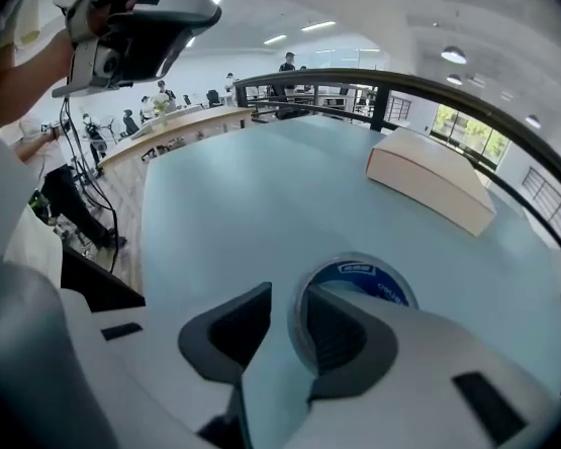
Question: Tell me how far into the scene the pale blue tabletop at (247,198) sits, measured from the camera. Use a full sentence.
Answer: Seen from the camera, the pale blue tabletop at (247,198) lies at a depth of 10.0 inches.

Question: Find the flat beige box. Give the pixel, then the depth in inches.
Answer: (428,183), 7.5 inches

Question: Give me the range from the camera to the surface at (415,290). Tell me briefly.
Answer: The surface at (415,290) sits 5.1 inches from the camera.

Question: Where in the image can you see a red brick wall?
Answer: The camera can't see the red brick wall from here.

